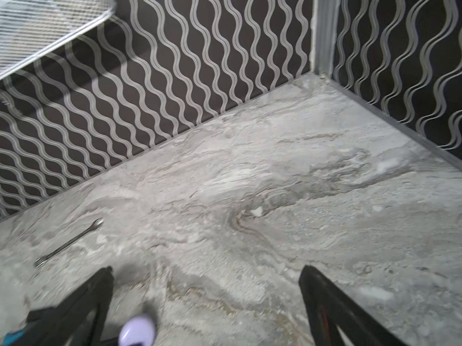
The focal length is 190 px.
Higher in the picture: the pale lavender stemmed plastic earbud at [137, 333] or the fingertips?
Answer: The fingertips
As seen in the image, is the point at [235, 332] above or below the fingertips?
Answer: Below
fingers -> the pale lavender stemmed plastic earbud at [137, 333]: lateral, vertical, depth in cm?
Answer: Left 9.8 cm, down 23.8 cm, forward 8.8 cm
